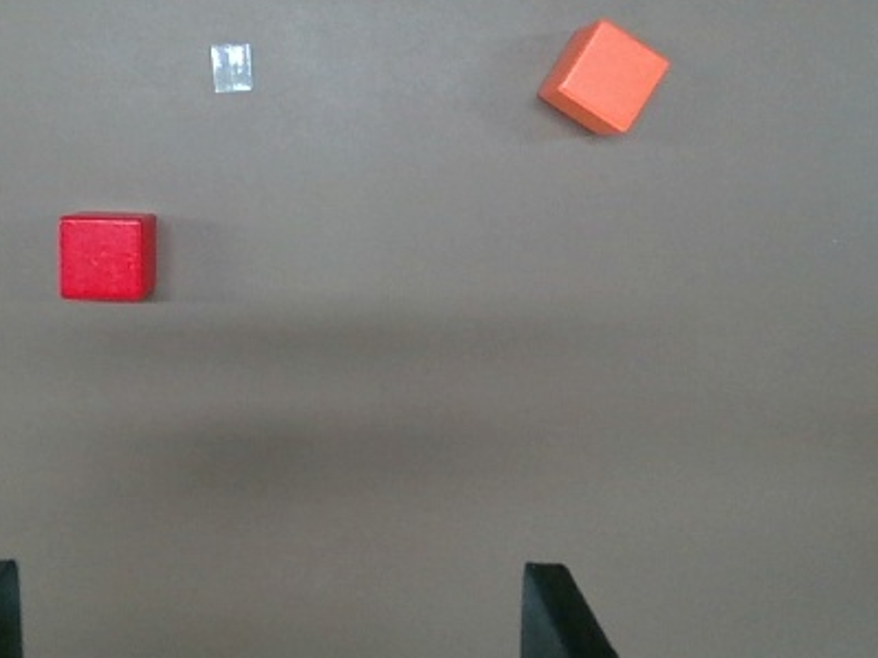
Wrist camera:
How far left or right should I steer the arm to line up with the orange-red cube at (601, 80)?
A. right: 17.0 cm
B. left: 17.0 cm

A. right: 17.0 cm

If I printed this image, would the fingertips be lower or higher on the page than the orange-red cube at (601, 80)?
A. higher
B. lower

B. lower

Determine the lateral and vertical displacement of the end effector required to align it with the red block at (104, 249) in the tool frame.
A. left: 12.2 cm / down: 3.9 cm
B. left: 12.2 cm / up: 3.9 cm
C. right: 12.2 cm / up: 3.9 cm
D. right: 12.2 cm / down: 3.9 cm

B. left: 12.2 cm / up: 3.9 cm

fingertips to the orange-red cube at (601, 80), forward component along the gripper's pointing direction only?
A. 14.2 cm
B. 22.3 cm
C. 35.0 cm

C. 35.0 cm

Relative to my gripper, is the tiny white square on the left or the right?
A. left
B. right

A. left

